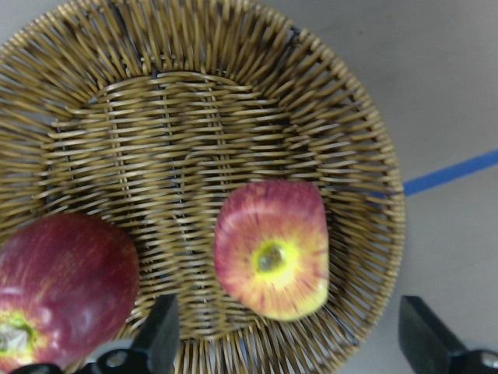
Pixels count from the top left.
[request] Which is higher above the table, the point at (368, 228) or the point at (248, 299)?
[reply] The point at (248, 299)
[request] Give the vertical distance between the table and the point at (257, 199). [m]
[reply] 0.053 metres
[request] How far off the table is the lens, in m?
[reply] 0.225 metres
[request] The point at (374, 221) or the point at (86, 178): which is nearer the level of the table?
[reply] The point at (86, 178)
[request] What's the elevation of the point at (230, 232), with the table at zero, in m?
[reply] 0.056 metres
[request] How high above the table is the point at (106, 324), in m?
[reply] 0.055 metres
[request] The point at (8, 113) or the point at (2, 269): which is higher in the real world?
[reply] The point at (2, 269)
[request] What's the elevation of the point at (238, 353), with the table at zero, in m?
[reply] 0.000 metres
